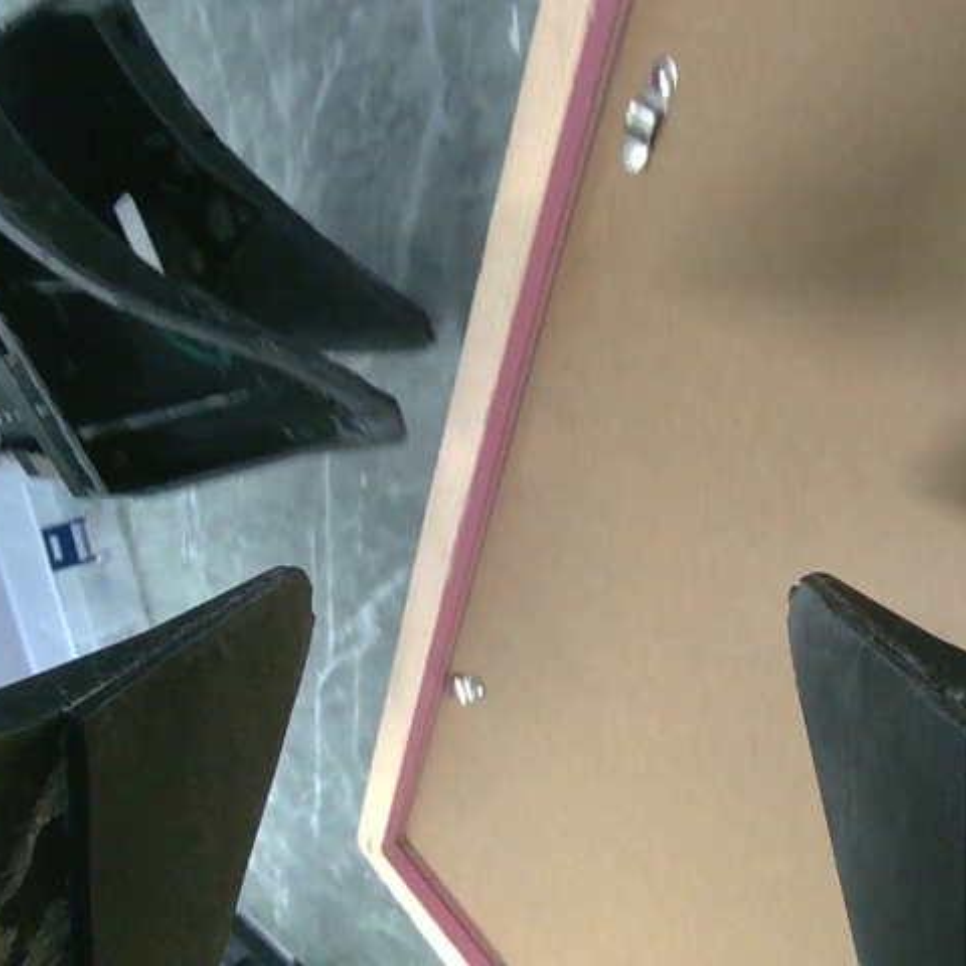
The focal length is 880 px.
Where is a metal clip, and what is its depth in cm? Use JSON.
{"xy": [647, 109], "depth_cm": 18.7}
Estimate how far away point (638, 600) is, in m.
0.228
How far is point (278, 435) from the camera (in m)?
0.238
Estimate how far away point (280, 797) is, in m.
0.467
